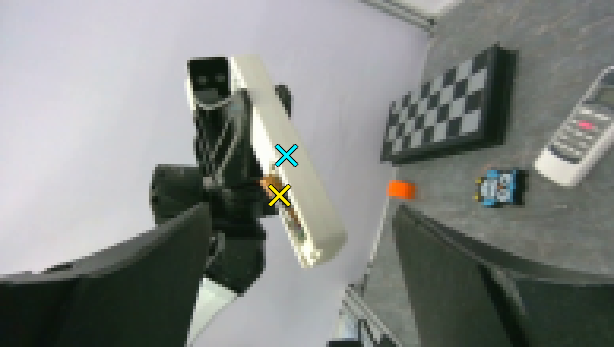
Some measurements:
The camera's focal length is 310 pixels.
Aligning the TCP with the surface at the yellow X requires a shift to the left.
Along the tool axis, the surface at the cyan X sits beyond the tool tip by 4 cm.
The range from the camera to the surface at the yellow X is 18 cm.
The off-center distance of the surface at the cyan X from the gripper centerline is 1 cm to the left.
